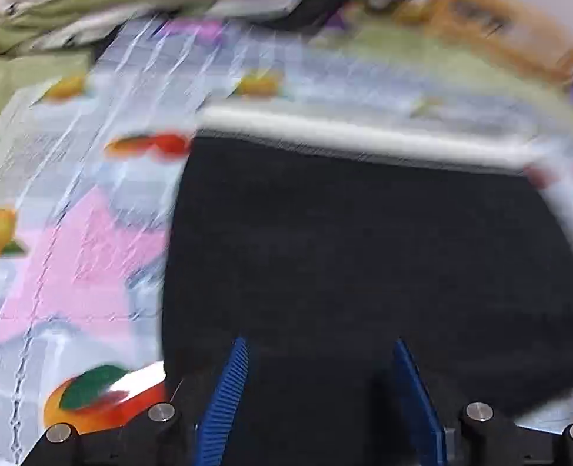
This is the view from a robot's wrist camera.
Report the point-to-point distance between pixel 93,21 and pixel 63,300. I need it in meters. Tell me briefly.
Approximately 0.54 meters.

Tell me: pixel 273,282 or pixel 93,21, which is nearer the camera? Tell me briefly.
I'd say pixel 273,282.

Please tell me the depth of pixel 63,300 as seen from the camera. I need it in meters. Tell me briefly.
Looks like 0.18 meters.

